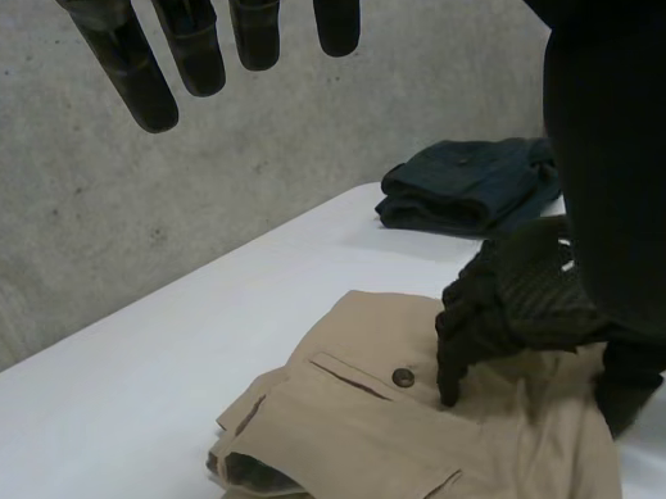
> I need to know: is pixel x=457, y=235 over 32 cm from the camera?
yes
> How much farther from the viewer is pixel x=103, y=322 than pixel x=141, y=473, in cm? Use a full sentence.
The additional distance from the camera to pixel x=103, y=322, beyond pixel x=141, y=473, is 29.2 cm.
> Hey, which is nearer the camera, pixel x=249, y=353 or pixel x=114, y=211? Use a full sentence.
In the comparison between pixel x=249, y=353 and pixel x=114, y=211, the closer to the camera is pixel x=249, y=353.
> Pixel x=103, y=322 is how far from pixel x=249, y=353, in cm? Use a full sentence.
Pixel x=103, y=322 lies at a distance from pixel x=249, y=353 of about 27.9 cm.
